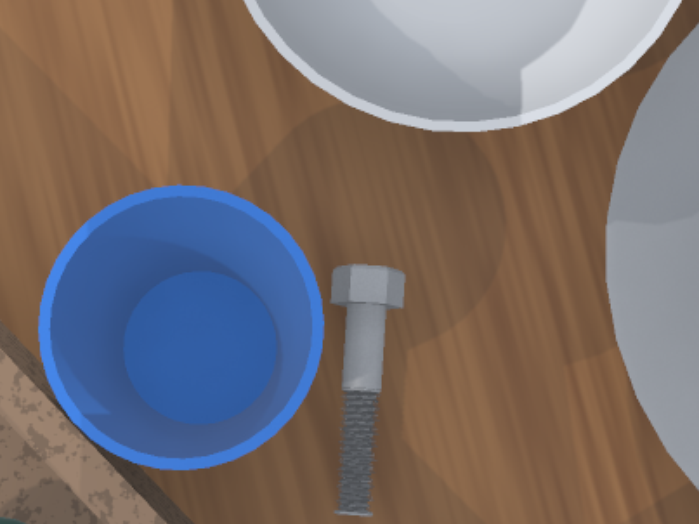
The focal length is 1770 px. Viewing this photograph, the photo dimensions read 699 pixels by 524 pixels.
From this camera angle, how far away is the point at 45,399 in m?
0.459

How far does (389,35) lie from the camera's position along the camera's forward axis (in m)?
0.544

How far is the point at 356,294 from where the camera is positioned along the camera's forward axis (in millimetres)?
520

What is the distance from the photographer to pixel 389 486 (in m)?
0.532

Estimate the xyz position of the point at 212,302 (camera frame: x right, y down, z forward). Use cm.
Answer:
(-4.1, 1.2, 53.4)

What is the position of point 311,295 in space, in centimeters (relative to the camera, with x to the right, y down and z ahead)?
(-1.0, 0.9, 46.3)

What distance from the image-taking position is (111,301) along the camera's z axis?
51.0cm

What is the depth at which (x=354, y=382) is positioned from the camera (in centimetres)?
52.1

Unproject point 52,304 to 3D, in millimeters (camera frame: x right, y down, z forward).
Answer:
(-78, 11, 462)

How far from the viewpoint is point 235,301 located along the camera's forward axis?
0.534 meters

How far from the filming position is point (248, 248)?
0.495 meters

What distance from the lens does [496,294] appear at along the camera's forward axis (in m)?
0.540
